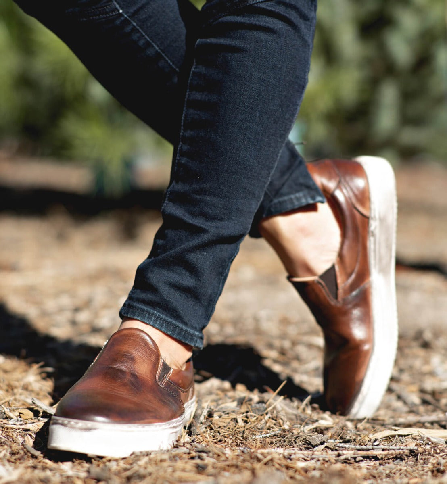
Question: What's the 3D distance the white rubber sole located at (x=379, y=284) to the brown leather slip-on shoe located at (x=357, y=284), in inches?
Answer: Approx. 1.1 inches

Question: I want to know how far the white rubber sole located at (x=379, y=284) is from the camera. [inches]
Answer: Approx. 32.6 inches

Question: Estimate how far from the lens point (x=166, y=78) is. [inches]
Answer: Approx. 29.1 inches

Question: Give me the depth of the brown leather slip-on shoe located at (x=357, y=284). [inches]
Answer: Approx. 32.2 inches

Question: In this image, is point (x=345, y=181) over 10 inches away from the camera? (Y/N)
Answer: Y

